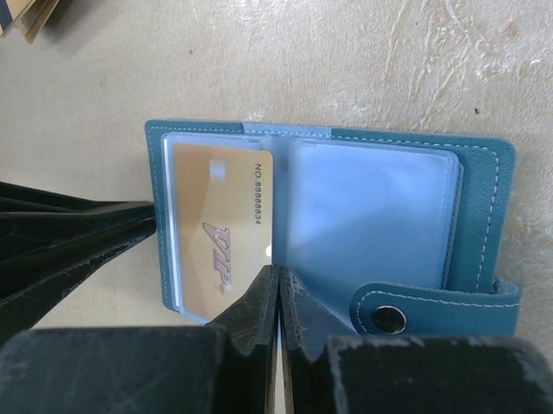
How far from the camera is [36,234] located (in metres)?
0.143

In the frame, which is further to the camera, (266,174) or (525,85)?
(266,174)

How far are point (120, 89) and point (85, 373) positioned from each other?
0.643 ft

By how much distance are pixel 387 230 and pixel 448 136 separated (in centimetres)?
3.7

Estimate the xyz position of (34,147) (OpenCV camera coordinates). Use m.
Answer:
(-0.165, -0.040, 0.259)

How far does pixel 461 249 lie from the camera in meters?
0.119

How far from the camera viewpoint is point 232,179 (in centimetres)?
15.8

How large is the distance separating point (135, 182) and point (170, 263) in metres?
0.052

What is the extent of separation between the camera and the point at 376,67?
0.422 ft

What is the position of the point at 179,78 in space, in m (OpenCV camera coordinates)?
(-0.045, -0.060, 0.176)

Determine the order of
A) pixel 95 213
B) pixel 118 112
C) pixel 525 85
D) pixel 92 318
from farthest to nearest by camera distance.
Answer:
pixel 92 318
pixel 118 112
pixel 95 213
pixel 525 85

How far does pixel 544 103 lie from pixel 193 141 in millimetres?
128

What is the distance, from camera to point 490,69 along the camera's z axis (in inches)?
4.37

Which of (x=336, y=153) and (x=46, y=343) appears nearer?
(x=46, y=343)

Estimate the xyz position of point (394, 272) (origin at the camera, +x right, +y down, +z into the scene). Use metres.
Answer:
(0.042, 0.023, 0.133)

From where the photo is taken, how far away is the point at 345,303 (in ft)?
0.477

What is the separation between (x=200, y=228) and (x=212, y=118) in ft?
0.165

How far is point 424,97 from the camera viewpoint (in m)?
0.122

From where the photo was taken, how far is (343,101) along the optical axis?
0.137 m

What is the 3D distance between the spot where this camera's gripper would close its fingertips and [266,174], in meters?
0.041

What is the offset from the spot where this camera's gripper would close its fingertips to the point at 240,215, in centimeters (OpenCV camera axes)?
(-1.6, -2.5, 1.3)

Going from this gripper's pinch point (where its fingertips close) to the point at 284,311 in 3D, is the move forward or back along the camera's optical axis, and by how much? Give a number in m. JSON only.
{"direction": "back", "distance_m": 0.052}

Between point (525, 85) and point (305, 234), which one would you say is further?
point (305, 234)

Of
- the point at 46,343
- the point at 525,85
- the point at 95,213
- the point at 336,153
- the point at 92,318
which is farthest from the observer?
the point at 92,318

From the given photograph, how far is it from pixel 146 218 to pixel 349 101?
0.389 feet

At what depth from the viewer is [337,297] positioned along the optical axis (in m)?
0.147

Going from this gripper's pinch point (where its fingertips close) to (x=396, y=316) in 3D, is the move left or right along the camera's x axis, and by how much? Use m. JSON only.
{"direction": "right", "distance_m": 0.034}
